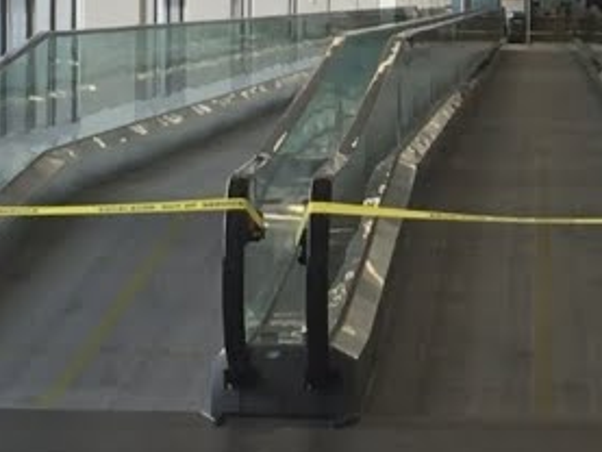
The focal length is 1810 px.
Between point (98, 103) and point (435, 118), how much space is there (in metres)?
4.43

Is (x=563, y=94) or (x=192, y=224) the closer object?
(x=192, y=224)

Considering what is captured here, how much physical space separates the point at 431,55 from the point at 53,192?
6610 mm

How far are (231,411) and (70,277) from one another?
9.34ft

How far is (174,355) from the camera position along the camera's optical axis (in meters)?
9.79

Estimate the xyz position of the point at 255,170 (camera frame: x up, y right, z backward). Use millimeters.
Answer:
(269, -221, -8804)

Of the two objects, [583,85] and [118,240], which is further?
[583,85]

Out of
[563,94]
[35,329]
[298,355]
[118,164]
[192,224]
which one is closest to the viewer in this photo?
[298,355]

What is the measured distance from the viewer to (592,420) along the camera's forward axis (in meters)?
8.68

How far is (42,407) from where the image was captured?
8.95 m

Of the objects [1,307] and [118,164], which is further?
[118,164]

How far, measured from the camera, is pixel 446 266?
11.5 metres

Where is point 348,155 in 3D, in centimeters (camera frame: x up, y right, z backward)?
(40, 27, -1026)

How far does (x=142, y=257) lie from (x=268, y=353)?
303 centimetres

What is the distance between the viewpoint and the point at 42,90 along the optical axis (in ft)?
41.7

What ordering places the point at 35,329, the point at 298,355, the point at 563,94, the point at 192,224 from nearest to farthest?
the point at 298,355
the point at 35,329
the point at 192,224
the point at 563,94

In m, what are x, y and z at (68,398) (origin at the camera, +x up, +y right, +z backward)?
(-0.87, -1.16, -9.11)

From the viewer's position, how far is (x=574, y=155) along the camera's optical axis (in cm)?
1700

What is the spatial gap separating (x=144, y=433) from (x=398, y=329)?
7.68 feet

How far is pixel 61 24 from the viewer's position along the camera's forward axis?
2083 centimetres

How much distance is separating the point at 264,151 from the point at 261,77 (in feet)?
40.5

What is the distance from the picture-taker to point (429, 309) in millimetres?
10549

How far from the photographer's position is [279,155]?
9.31 meters
